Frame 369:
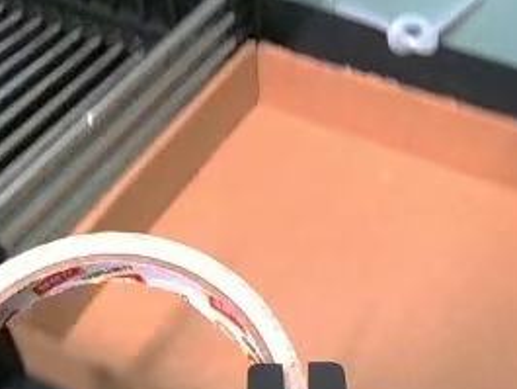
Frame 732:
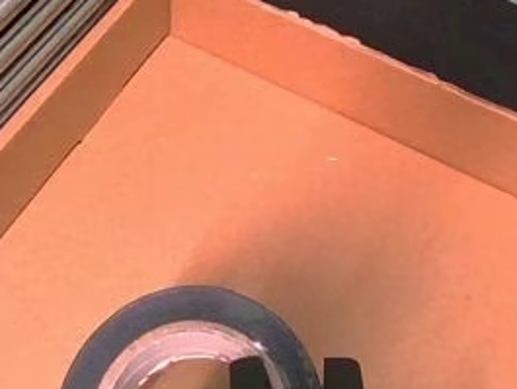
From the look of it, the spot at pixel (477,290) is two hundred seventy-five millimetres from the camera.
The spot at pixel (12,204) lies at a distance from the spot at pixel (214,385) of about ninety-three millimetres.
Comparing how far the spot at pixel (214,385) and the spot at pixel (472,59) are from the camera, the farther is the spot at pixel (472,59).
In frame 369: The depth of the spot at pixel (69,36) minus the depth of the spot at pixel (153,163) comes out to one hundred twenty millimetres.
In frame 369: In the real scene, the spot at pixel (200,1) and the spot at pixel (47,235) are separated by one hundred eighty-seven millimetres, point to point.
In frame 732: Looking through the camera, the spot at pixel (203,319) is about one hundred eighty-six millimetres away.
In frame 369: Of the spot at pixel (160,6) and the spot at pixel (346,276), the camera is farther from the spot at pixel (160,6).
